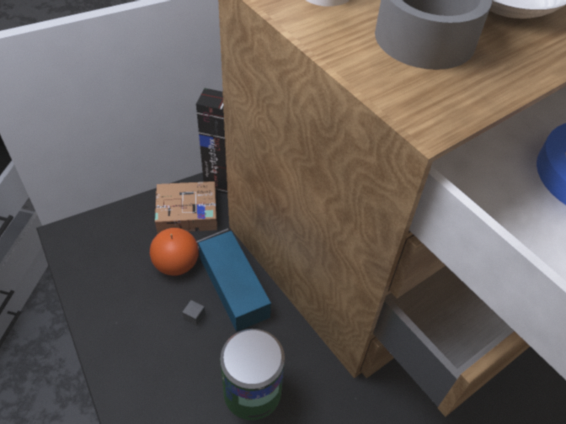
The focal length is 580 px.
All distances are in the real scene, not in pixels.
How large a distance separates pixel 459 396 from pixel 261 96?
0.375m

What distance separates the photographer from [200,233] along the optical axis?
910 mm

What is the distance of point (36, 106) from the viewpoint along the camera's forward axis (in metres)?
1.049

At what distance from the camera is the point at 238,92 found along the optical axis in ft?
2.207

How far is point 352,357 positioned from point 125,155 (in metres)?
0.714

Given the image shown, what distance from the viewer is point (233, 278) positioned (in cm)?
81.2

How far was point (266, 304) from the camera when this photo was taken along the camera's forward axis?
0.789 m

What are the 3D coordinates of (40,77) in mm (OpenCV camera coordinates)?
(-419, -233, 1012)

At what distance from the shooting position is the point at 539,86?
0.509 m

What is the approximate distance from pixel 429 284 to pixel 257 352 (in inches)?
9.32

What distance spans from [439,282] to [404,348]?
0.430 feet

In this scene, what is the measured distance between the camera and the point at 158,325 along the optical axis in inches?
31.82

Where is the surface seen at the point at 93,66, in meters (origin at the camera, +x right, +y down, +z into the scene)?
(-0.338, -0.260, 1.045)

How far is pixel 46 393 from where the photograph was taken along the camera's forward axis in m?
1.572

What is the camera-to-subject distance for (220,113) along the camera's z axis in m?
0.826

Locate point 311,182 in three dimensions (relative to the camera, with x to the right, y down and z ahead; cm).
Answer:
(3.0, -3.2, 62.3)

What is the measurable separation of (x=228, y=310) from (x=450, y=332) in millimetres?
298

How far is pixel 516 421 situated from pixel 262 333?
35.4cm
